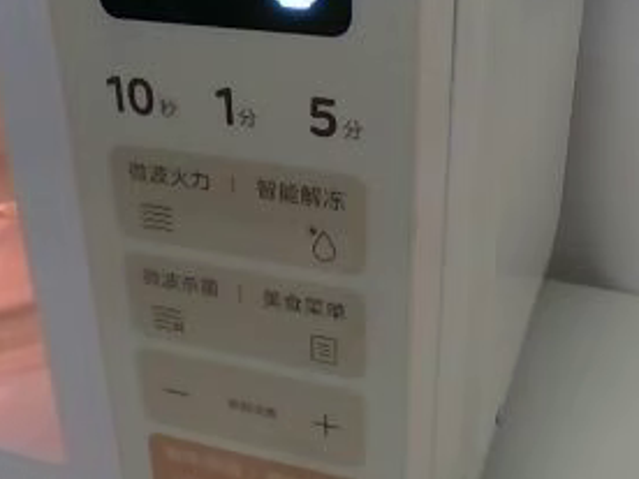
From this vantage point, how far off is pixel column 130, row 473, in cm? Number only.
24.9

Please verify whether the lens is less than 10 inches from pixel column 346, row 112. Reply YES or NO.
YES

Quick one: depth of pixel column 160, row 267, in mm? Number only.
211

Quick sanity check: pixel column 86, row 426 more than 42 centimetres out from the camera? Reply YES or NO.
NO

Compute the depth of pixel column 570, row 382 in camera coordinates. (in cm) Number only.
41.0

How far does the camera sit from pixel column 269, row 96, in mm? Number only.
181

